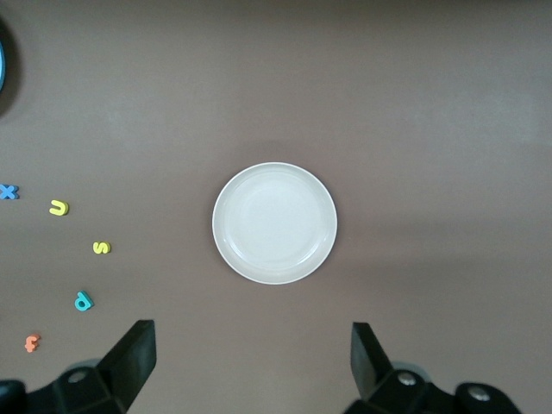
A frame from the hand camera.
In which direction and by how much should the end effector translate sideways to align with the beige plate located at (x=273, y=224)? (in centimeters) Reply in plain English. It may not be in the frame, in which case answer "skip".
About 0.7 cm to the right.
